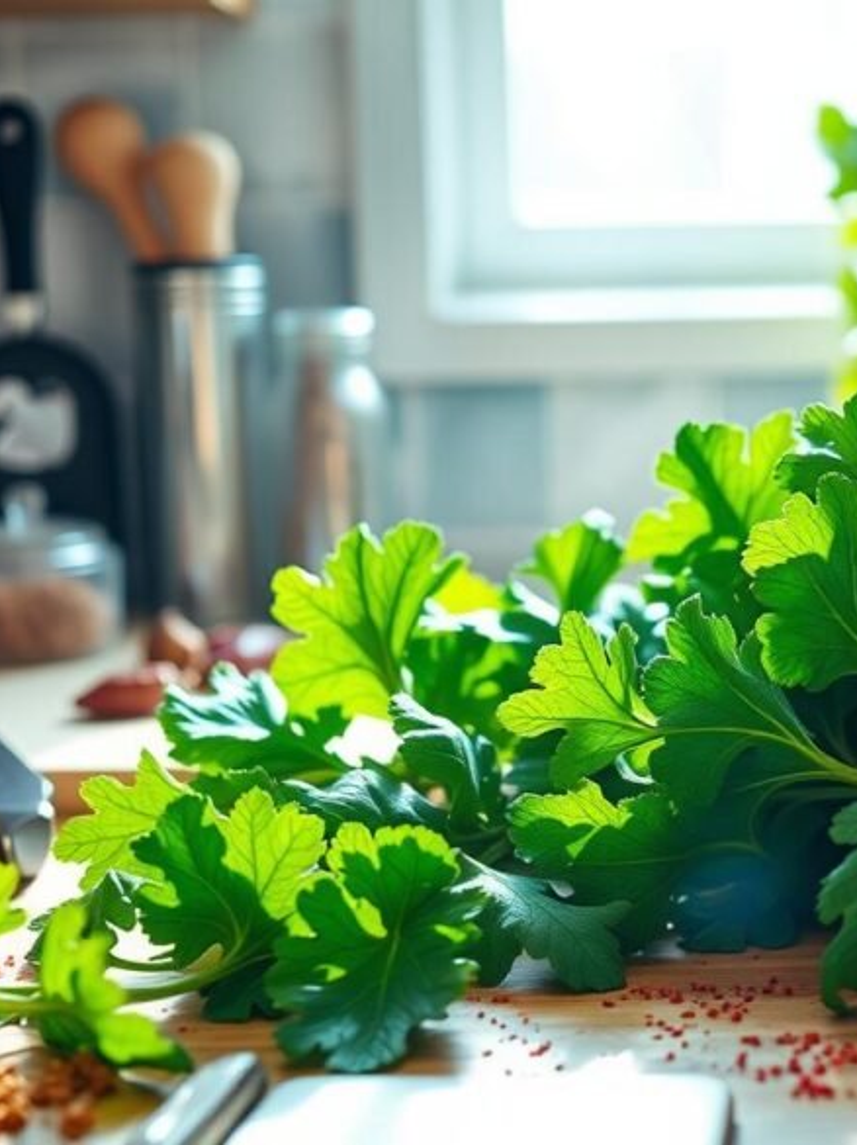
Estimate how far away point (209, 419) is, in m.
1.592
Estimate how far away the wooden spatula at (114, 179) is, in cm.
163.3
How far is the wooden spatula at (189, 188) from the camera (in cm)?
158.9
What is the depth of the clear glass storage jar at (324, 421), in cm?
156.2
